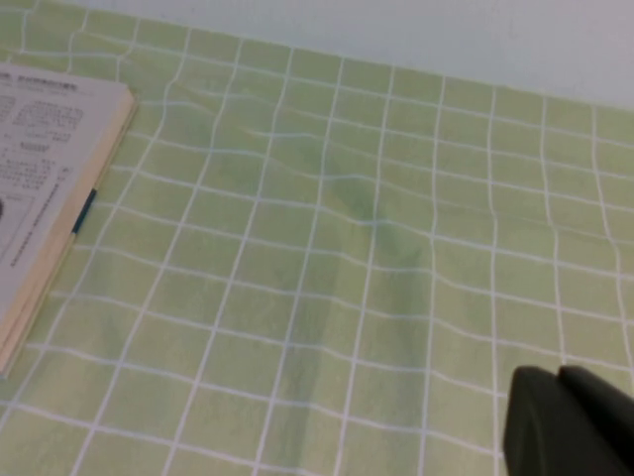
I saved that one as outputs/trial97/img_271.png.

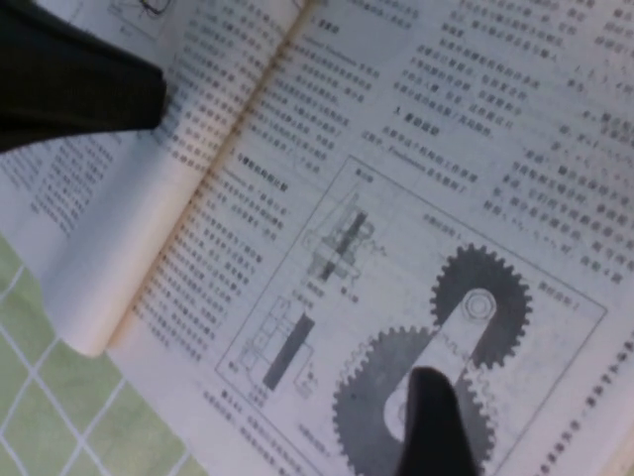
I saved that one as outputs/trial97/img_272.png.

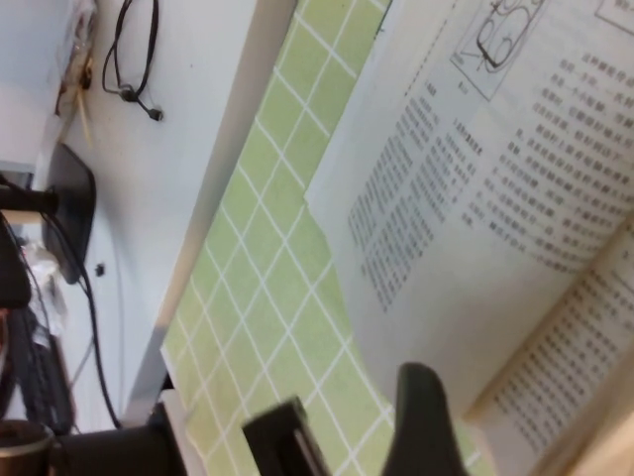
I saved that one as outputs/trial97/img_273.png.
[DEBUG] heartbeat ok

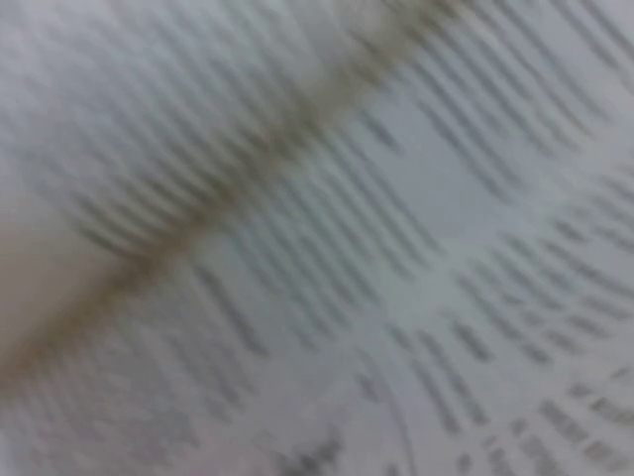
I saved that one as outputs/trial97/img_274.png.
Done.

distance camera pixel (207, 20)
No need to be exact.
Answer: 15 cm
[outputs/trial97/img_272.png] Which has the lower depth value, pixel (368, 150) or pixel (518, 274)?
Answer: Pixel (518, 274)
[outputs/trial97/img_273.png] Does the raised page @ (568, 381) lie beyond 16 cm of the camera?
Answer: Yep
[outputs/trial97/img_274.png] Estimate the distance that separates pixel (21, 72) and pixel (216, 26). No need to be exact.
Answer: 5 cm
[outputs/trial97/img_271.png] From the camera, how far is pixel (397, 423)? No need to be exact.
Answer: 36 cm
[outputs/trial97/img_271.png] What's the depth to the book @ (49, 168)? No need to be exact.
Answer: 44 cm
